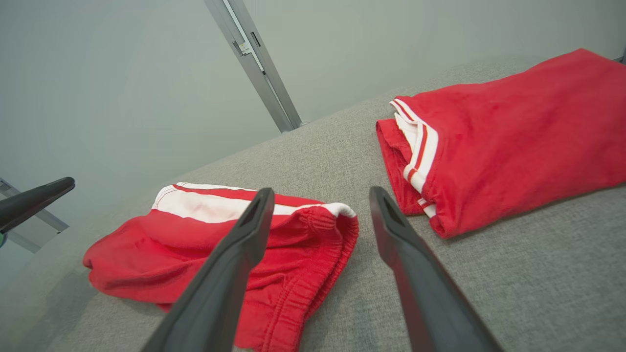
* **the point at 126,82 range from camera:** 54.6 cm.
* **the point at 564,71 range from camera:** 19.5 cm.
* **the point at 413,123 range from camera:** 22.4 cm.
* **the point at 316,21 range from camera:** 49.1 cm.
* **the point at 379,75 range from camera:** 56.1 cm.
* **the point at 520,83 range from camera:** 20.5 cm.
